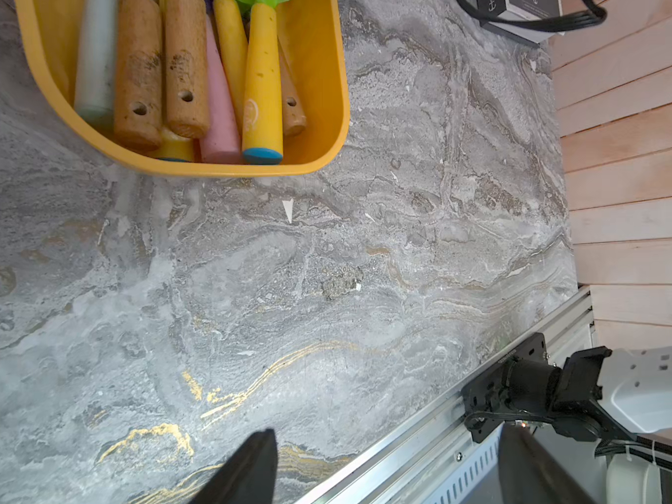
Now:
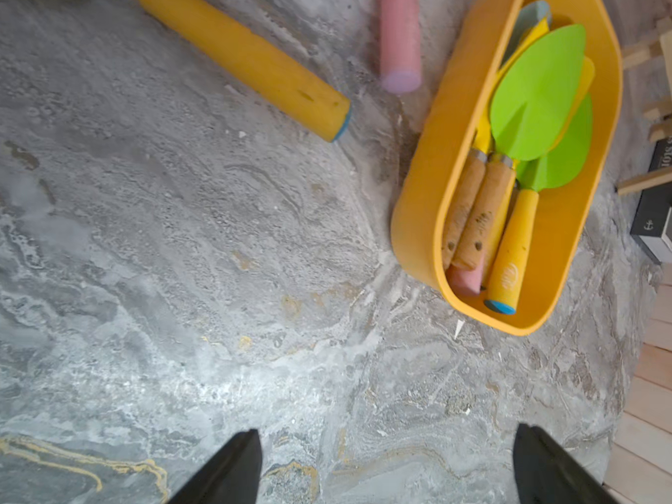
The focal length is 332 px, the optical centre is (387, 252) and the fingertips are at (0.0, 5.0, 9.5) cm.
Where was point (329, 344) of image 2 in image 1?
[94, 297]
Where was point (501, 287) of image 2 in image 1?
[245, 132]
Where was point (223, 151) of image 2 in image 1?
out of view
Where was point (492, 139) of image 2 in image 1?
out of view
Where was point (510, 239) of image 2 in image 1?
[250, 73]
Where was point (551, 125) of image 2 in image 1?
out of view
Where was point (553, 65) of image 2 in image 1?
out of view
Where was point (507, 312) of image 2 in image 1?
[276, 157]
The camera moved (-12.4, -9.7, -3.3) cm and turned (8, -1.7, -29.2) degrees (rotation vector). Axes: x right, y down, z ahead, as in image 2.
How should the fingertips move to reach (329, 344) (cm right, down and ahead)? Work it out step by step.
Match in image 1: (94, 297)
Lens distortion: small
With the camera's turn undone = (94, 297) rotated by (-8, 1.7, 29.2) degrees = (115, 197)
Disparity in x = 115 - 329 = -214 px
Pixels from centre = 115 - 387 = -272 px
Depth = (focal length * move right - pixels from centre * move ahead) / disparity = (332 * (-12.4) - (-272) * (-3.3)) / (-214) = (-4116.8 - 897.6) / (-214) = -5014.4 / (-214) = 23.4 cm
Right of the camera ~ -4.1 cm
Down from the camera ~ 6.1 cm
From the fingertips = (right, down, depth) - fingertips = (-4.1, 6.1, 23.4) - (0.0, 5.0, 9.5) = (-4.1, 1.1, 13.9) cm
If I closed now, would that point be between the fingertips? no
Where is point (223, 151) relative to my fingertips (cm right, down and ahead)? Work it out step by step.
Match in image 1: out of view, so can't triangulate
Estimated depth ~ 18.0 cm
Right of the camera ~ -8.9 cm
Down from the camera ~ -5.1 cm
From the fingertips = (right, down, depth) - fingertips = (-8.9, -5.1, 18.0) - (0.0, 5.0, 9.5) = (-8.9, -10.1, 8.5) cm
If I closed now, would that point be between the fingertips? no
